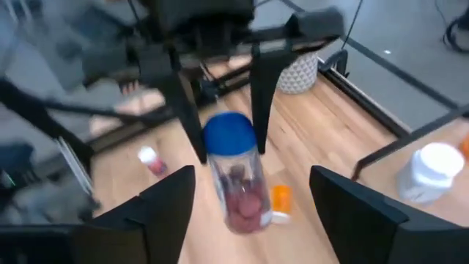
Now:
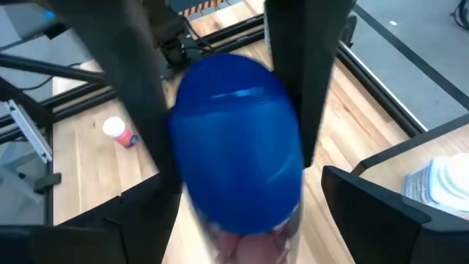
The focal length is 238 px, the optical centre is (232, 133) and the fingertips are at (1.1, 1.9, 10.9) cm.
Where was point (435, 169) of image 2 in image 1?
[415, 159]
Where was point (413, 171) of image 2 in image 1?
[402, 167]
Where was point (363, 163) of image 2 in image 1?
[360, 163]
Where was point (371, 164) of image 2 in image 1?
[366, 165]
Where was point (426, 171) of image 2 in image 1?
[409, 162]
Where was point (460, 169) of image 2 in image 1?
[431, 154]
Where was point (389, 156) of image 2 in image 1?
[381, 157]
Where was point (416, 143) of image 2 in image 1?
[403, 144]
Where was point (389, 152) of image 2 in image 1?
[380, 153]
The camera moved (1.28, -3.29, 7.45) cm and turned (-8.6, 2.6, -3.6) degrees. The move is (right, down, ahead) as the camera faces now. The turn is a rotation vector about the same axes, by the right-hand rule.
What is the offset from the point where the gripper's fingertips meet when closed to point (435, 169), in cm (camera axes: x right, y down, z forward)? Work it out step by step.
Same point in image 1: (415, 159)
Lens distortion: small
With the camera's turn undone = (415, 159) rotated by (8.6, -2.6, 3.6) degrees = (396, 134)
Shift in x = 396 - 435 = -39 px
Pixels from centre = 396 - 232 = 164 px
Depth = (focal length · move right - pixels from centre · move ahead) / shift = (238 · 1.28 - 164 · 7.45) / (-39) = (304.64 - 1221.8) / (-39) = -917.16 / (-39) = 23.5 cm
Right of the camera ≈ 20.3 cm
Down from the camera ≈ 3.5 cm
From the fingertips = (right, down, depth) - fingertips = (20.3, 3.5, 23.5) - (1.1, 1.9, 10.9) = (19.2, 1.6, 12.6) cm
Would the fingertips close on that exact spot? no
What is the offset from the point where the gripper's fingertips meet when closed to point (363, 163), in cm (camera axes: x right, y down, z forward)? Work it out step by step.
Same point in image 1: (360, 163)
Lens distortion: small
With the camera's turn undone = (360, 163) rotated by (8.6, -2.6, 3.6) degrees = (344, 134)
Shift in y = 134 - 163 = -29 px
Pixels from centre = 134 - 133 = 1 px
Depth = (focal length · move down - pixels from centre · move ahead) / shift = (238 · (-3.29) - 1 · 7.45) / (-29) = (-783.02 - 7.45) / (-29) = -790.47 / (-29) = 27.3 cm
Right of the camera = (x - centre x) · depth / focal length = (363 - 232) · 27.3 / 238 = 15.0 cm
Down from the camera = (y - centre y) · depth / focal length = (163 - 133) · 27.3 / 238 = 3.4 cm
From the fingertips = (right, down, depth) - fingertips = (15.0, 3.4, 27.3) - (1.1, 1.9, 10.9) = (13.9, 1.5, 16.4) cm
Would the fingertips close on that exact spot? no
